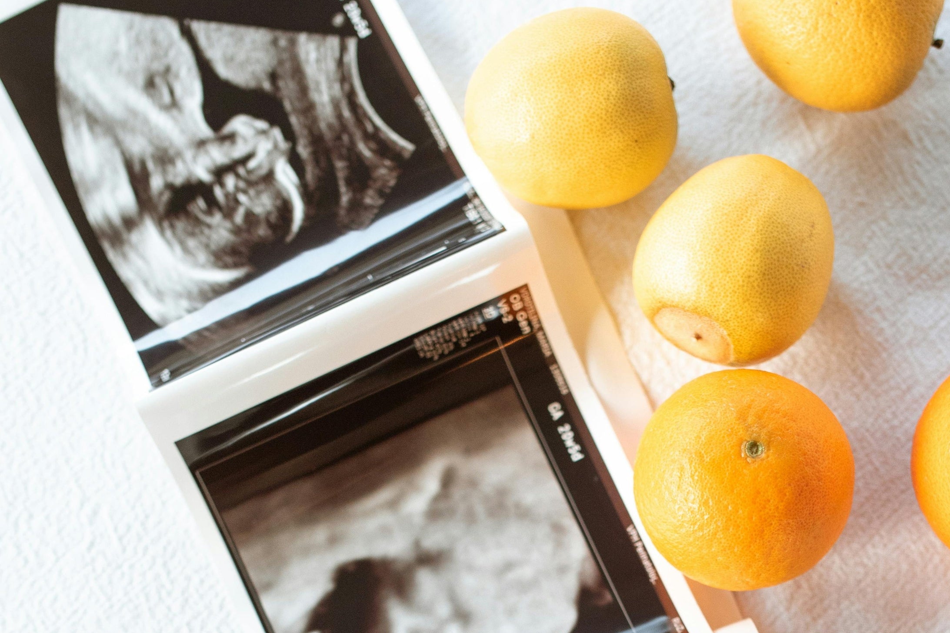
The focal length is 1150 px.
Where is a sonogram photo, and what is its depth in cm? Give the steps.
Location: (213, 147)
Endpoints: (60, 122), (398, 174)
Size in the image = √((398 − 60)² + (174 − 122)²) = 342 px
Actual size ≈ 10.0 cm
Depth = focal length × actual size ÷ size in the image = 1150 × 10.0 ÷ 342 = 33.6 cm
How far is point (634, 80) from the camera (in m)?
0.29
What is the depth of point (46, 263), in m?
0.34
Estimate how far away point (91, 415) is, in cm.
33.9
